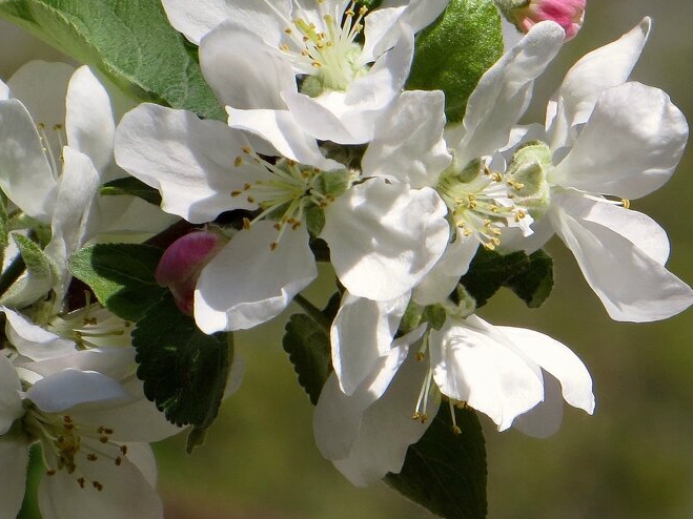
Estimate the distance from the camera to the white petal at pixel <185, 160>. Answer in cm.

22.6

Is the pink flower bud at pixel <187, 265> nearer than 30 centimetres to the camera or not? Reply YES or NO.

YES

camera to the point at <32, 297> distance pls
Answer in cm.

23.6

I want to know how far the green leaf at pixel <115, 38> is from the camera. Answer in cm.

24.7

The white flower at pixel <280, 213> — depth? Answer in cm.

23.7

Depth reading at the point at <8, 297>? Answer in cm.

23.6

